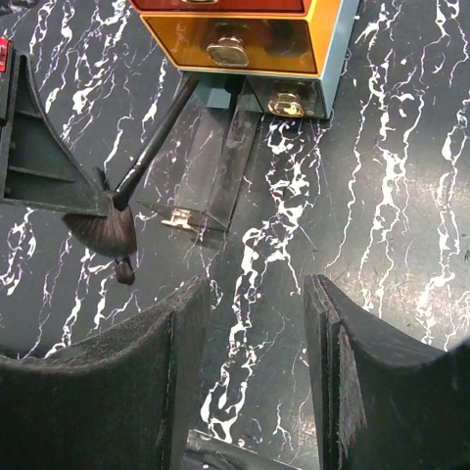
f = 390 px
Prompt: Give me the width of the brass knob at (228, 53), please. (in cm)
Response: Approximately 2.7 cm.

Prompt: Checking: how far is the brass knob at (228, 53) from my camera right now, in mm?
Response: 354 mm from the camera.

